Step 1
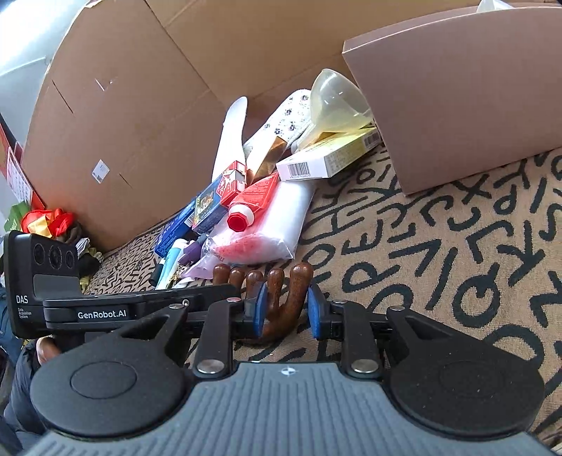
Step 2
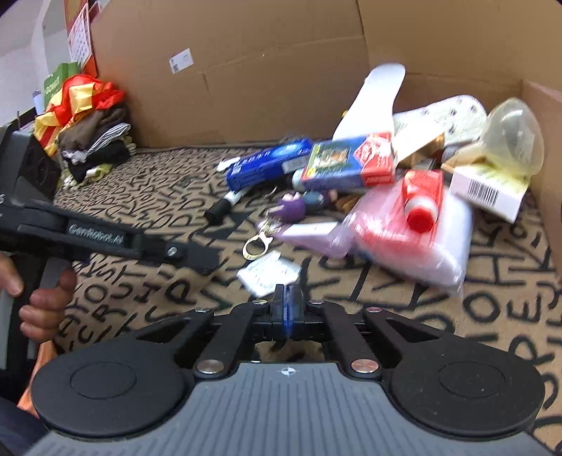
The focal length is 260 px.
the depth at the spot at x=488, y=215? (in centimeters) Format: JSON {"answer_cm": 20.0}
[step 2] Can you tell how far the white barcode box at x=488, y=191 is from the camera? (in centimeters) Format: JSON {"answer_cm": 16.4}
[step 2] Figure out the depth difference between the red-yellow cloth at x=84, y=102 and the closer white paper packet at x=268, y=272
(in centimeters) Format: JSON {"answer_cm": 35.5}
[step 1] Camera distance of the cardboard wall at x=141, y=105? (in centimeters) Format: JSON {"answer_cm": 43.8}
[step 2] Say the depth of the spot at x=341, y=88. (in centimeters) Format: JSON {"answer_cm": 37.7}
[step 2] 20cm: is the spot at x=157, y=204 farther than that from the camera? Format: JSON {"answer": true}
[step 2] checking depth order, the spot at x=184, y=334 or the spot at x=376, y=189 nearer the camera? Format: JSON {"answer": "spot at x=184, y=334"}
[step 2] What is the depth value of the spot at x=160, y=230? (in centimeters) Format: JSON {"answer_cm": 29.6}
